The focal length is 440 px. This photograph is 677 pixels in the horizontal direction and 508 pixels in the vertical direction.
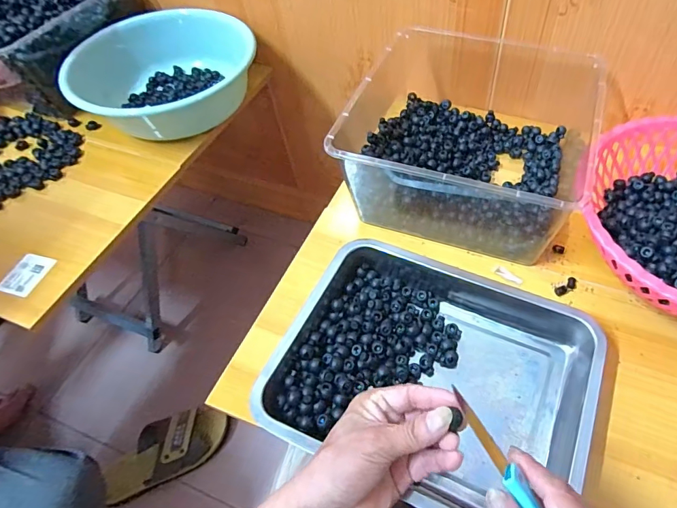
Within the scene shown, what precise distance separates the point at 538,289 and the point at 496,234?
0.279ft

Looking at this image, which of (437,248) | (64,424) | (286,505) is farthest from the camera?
(64,424)

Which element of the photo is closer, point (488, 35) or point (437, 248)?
point (437, 248)

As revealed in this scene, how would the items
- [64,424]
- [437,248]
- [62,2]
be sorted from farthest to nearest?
[64,424]
[62,2]
[437,248]

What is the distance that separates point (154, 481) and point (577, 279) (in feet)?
2.874

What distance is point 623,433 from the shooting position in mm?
414

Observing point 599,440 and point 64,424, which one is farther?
point 64,424

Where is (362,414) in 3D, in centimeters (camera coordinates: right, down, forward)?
(2.2, 12.6, 34.6)

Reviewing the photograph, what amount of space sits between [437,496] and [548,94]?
0.587 m

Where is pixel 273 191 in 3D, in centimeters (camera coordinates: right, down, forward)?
(-16.7, -17.0, 121.8)

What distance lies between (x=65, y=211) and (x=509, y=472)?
76.6 centimetres

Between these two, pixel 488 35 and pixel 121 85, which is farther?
pixel 121 85

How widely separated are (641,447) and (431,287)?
27.1 cm

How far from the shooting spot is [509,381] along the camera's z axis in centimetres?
45.9

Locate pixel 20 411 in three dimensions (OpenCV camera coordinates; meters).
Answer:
(-0.687, 0.346, 1.065)

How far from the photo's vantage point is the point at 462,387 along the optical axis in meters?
0.463

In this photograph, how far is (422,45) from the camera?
0.678 m

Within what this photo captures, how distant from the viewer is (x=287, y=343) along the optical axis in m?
0.478

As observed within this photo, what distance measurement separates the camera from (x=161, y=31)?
837mm

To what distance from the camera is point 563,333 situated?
462mm

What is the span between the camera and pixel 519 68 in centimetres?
64.7

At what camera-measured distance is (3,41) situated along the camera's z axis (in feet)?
2.508

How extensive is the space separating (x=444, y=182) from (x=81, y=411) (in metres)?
1.064
